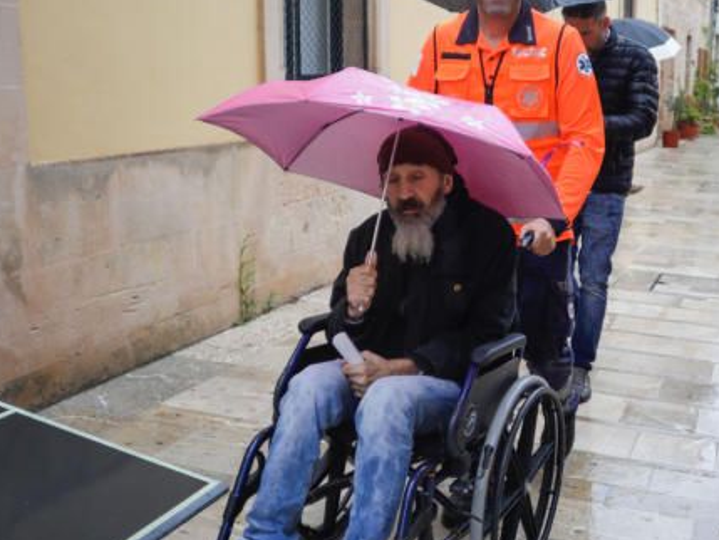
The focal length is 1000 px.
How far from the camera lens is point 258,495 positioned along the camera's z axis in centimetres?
255

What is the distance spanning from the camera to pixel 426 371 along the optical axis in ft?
8.86

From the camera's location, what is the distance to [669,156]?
1720 centimetres

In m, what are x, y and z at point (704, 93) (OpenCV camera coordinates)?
(8.15, -4.18, 22.87)

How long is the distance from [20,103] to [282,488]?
2.54m

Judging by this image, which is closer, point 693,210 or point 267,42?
point 267,42

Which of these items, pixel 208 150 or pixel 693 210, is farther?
pixel 693 210

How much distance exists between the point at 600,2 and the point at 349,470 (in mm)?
2392

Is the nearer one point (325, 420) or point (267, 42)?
point (325, 420)

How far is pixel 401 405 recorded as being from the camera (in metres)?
2.52

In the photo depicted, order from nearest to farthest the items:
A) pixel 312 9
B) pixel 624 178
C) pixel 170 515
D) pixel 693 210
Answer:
pixel 170 515 → pixel 624 178 → pixel 312 9 → pixel 693 210

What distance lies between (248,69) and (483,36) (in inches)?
109

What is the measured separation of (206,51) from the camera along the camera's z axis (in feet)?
18.4

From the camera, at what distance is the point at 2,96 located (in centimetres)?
429

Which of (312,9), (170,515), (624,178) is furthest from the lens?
(312,9)

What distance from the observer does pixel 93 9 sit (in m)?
4.80

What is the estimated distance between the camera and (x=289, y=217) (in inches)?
251

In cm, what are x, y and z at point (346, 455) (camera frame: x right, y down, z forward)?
(-3, 53, 290)

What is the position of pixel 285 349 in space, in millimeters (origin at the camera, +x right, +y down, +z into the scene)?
(-385, 429, 5468)

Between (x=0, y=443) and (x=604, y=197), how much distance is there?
8.76ft

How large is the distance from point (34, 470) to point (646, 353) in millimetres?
3201

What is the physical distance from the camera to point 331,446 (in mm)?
2875

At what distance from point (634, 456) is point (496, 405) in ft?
4.89
